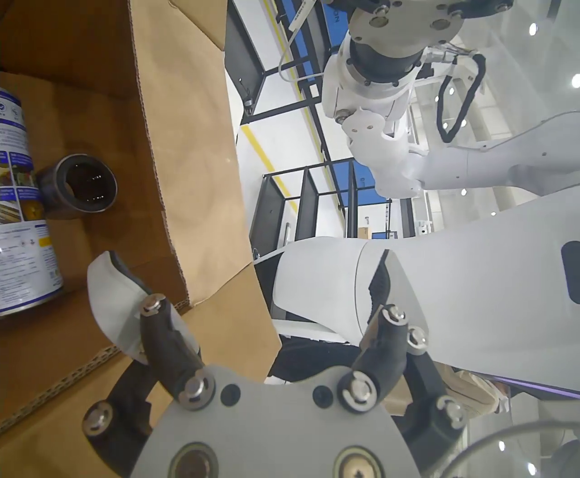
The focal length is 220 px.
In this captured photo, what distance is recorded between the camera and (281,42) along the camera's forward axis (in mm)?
2303

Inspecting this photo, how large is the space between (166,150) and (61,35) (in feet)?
0.469

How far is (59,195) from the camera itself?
0.160m

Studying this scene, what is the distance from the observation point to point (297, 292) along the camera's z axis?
0.457 meters

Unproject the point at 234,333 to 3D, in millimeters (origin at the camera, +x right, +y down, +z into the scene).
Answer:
(-40, 84, 198)

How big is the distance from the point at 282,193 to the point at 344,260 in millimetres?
1840

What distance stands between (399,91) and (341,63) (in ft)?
0.213

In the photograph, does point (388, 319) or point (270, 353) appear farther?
point (270, 353)

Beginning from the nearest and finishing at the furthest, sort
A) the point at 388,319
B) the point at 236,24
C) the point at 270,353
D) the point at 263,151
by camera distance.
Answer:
the point at 388,319
the point at 270,353
the point at 236,24
the point at 263,151

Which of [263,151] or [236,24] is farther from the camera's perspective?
[263,151]

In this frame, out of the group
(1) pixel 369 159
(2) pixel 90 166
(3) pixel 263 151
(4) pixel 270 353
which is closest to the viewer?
(2) pixel 90 166

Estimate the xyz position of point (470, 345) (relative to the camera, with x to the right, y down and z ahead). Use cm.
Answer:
(26.0, 13.9, 27.5)

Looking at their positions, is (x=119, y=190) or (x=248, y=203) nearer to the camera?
(x=119, y=190)

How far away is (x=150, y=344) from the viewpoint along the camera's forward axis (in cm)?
7.0

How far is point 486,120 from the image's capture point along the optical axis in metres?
3.521

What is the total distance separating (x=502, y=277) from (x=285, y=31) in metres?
3.196

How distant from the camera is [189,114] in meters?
0.173

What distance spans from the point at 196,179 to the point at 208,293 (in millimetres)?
96

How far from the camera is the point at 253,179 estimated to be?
5.710 ft

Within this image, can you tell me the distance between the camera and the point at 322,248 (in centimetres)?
45.8

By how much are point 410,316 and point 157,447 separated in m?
0.093

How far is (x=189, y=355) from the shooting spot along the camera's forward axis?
0.232 ft

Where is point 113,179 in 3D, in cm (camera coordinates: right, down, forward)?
(-15.5, -6.0, 19.8)
